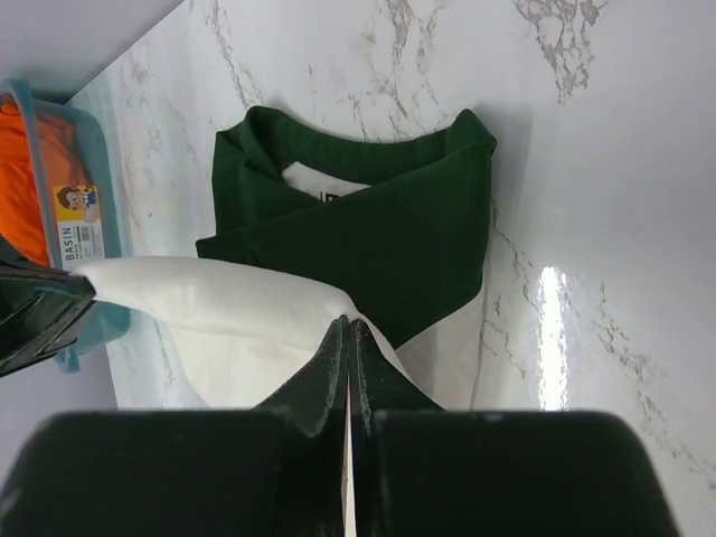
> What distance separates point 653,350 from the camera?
Estimated at 0.165 m.
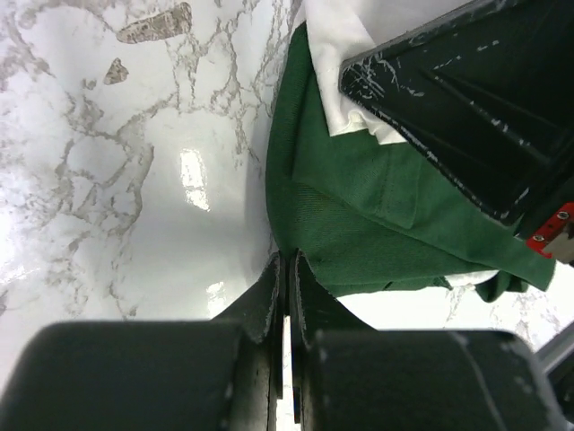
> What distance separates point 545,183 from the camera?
Estimated at 0.092 m.
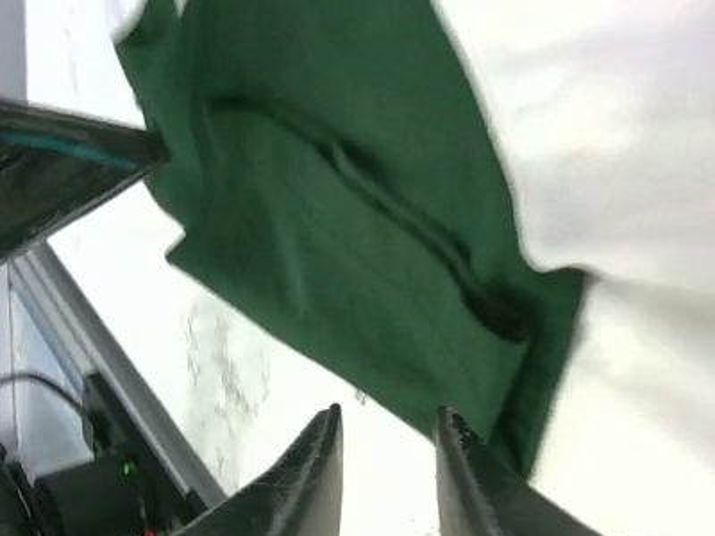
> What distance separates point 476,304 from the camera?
Estimated at 0.211 m.
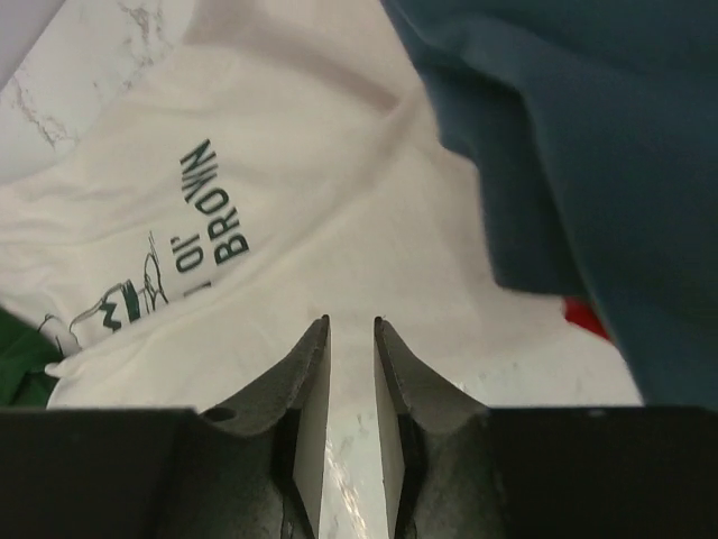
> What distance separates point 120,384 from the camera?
Estimated at 0.343 m.
